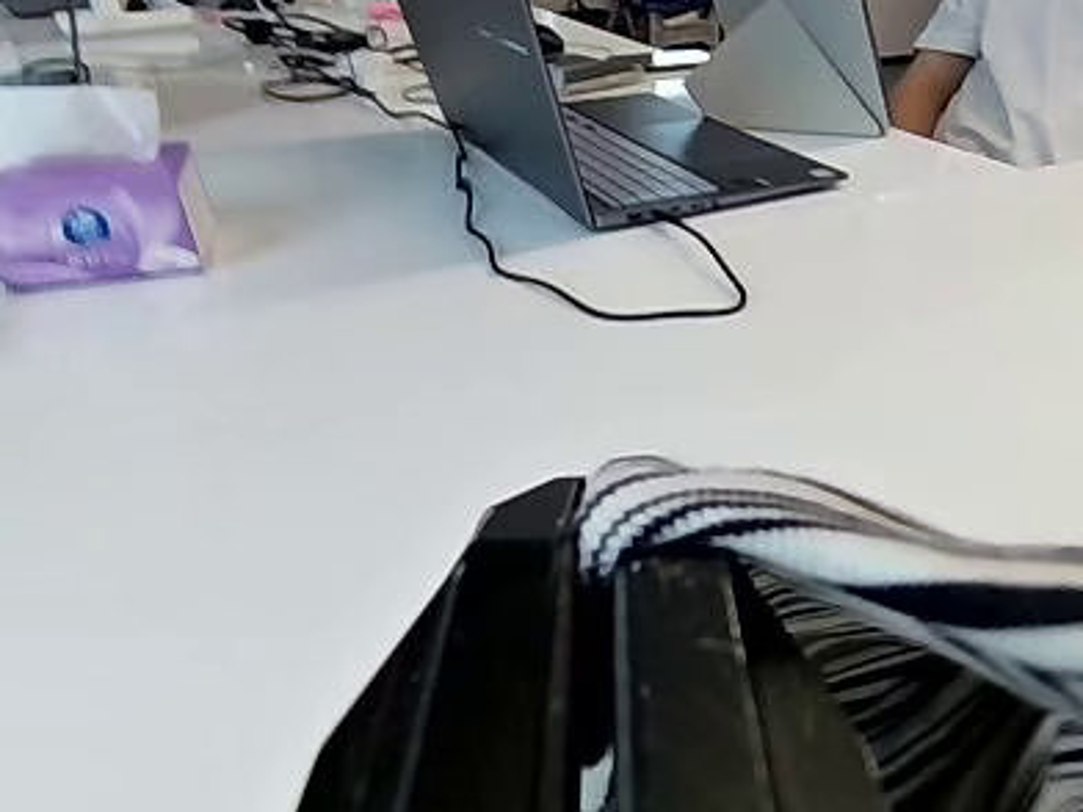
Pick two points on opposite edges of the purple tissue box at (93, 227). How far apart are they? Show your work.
Actual size ≈ 7.4 cm
Opposite edges: (84, 161), (100, 279)
Apparent size = sqrt((100 - 84)^2 + (279 - 161)^2) = 119 px
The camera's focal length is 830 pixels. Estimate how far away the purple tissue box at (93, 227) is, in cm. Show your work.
Depth = focal length * actual size / apparent size = 830 * 7.4 / 119 = 51.6 cm
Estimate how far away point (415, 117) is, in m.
0.932
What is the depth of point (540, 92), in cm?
60.2
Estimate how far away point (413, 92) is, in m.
1.002
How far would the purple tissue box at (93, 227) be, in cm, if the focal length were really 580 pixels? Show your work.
Depth = focal length * actual size / apparent size = 580 * 7.4 / 119 = 36.1 cm
